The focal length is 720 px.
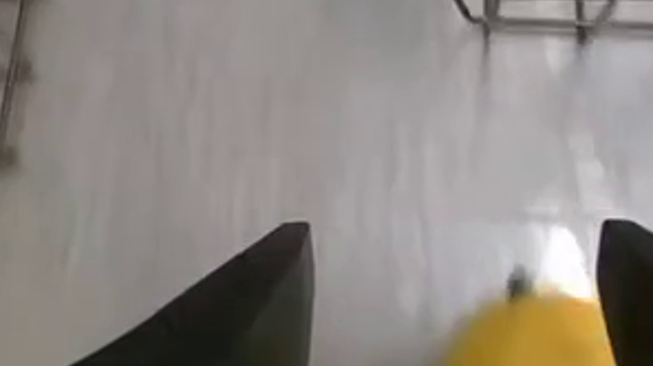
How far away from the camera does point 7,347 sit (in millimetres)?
190

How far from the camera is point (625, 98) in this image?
18.6 centimetres

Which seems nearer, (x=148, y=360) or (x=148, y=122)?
(x=148, y=360)

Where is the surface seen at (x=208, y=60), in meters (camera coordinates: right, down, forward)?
(-0.033, -0.035, 0.205)

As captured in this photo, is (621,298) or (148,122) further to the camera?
(148,122)

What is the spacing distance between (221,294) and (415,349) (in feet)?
0.344

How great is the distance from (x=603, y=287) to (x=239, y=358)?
0.058 m

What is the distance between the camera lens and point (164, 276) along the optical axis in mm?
190

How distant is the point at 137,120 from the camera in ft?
0.666

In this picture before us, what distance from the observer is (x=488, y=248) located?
7.13 inches

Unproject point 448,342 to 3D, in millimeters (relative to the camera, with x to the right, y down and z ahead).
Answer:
(30, 39, 176)

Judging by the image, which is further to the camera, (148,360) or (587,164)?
(587,164)

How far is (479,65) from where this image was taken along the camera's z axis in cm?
19.4

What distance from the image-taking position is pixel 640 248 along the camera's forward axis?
0.298ft

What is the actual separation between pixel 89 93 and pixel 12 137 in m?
0.024

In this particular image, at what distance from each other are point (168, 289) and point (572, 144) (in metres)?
0.112

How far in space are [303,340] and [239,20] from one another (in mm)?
131

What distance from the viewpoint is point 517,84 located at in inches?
7.52

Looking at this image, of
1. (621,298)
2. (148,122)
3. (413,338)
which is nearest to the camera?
(621,298)

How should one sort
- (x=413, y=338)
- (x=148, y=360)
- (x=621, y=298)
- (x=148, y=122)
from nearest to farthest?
(x=148, y=360), (x=621, y=298), (x=413, y=338), (x=148, y=122)

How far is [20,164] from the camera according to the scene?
203 millimetres

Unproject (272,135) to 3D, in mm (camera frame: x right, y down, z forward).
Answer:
(-14, -13, 197)

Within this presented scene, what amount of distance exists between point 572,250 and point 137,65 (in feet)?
0.427
